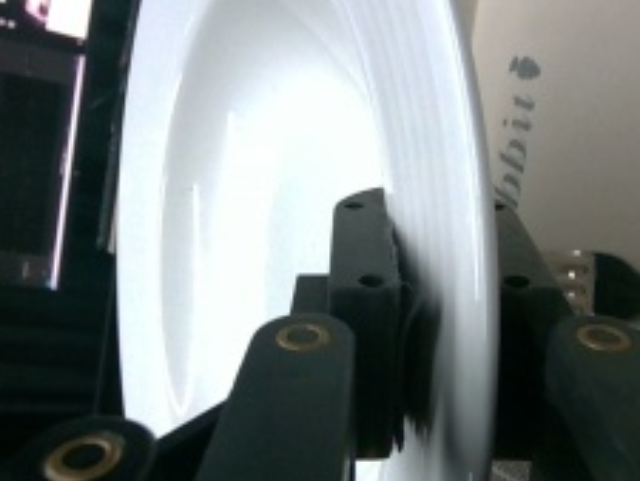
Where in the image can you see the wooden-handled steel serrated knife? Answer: wooden-handled steel serrated knife not visible
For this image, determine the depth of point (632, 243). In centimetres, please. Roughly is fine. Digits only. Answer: 17
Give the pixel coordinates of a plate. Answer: (260, 212)
